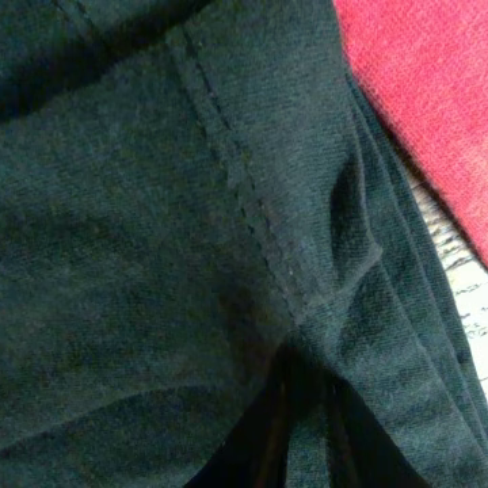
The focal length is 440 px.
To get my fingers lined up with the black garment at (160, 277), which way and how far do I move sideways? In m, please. 0.028m left
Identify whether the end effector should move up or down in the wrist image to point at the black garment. Up
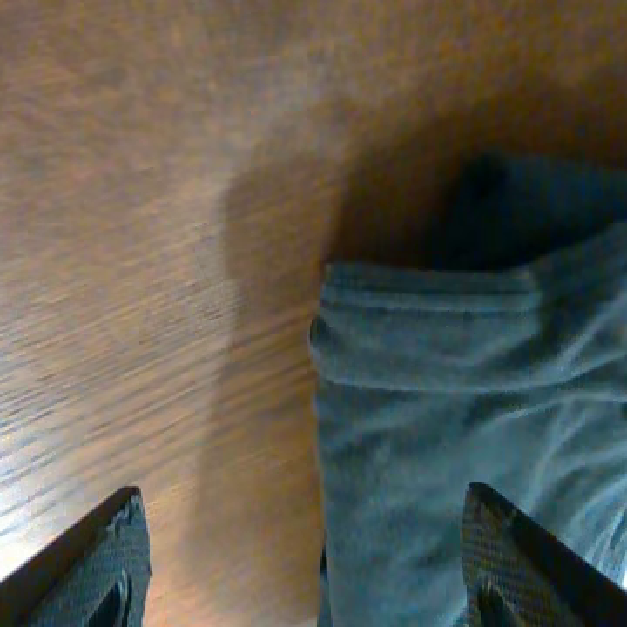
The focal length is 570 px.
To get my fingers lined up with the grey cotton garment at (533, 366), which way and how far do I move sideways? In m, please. 0.068m right
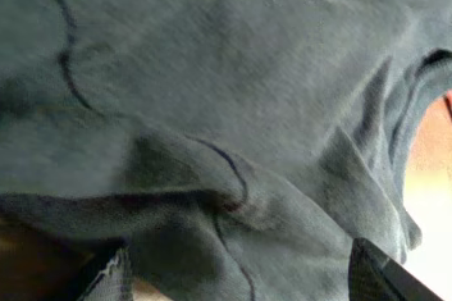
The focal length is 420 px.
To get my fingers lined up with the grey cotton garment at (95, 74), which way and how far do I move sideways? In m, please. 0.029m left
